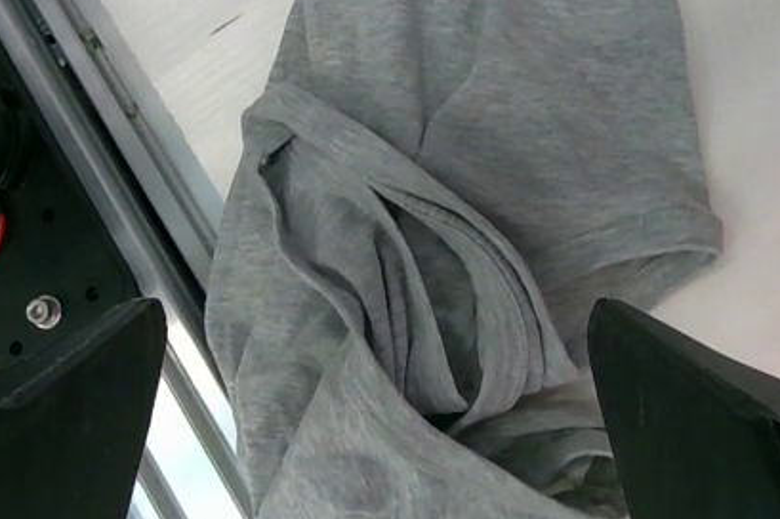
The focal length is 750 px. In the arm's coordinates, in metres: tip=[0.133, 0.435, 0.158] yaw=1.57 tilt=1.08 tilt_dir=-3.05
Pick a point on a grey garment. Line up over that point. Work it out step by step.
Grey garment: at (472, 165)
Going straight down, the gripper lands at: (435, 342)
Offset right in the picture ≈ 0.013 m
Offset up in the picture ≈ 0.066 m
Picture right, in the arm's axes = (cos(yaw), sin(yaw)) = (cos(1.57), sin(1.57)) = (0.001, 1.000)
Picture up, in the arm's axes = (-sin(yaw), cos(yaw)) = (-1.000, 0.001)
Move = offset right × picture right + offset up × picture up = 0.013 × (0.001, 1.000) + 0.066 × (-1.000, 0.001) = (-0.066, 0.013) m
New position = tip + move = (0.133, 0.435) + (-0.066, 0.013) = (0.067, 0.448) m
Distance to move = √((-0.066)² + 0.013²) = 0.067 m
Lined up already (within 0.02 m)? 0.067 ≥ 0.02, so no
